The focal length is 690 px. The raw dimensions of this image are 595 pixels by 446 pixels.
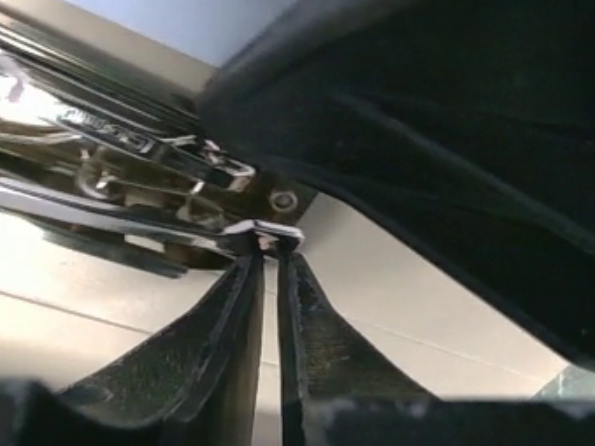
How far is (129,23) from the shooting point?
0.113 meters

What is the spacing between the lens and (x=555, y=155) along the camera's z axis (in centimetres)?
7.9

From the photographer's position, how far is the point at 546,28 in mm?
65

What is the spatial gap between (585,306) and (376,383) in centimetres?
3.3

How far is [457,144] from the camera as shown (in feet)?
0.286

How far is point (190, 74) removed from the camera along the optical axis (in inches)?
4.75

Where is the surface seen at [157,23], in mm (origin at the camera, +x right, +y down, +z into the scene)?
(-24, -34, 114)

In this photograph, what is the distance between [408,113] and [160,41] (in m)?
0.049

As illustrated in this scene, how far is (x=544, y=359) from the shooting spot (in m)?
0.195

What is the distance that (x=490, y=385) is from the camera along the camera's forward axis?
0.197 meters

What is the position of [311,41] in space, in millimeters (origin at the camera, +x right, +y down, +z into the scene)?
(2, -23, 86)

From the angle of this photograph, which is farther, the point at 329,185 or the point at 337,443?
the point at 329,185

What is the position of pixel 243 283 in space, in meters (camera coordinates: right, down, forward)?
(-0.009, 0.010, 0.119)

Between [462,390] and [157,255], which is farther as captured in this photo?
[462,390]

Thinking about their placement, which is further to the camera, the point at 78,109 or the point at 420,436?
the point at 78,109

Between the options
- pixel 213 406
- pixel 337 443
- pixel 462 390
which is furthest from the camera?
pixel 462 390

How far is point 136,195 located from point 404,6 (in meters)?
0.077

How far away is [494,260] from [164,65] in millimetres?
64

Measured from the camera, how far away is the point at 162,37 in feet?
0.379

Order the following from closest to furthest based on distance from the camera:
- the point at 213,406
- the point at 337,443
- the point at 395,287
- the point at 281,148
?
1. the point at 337,443
2. the point at 213,406
3. the point at 281,148
4. the point at 395,287

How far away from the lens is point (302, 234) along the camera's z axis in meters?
0.147

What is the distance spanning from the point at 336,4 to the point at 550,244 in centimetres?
4.4

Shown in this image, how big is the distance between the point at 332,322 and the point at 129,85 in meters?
0.055
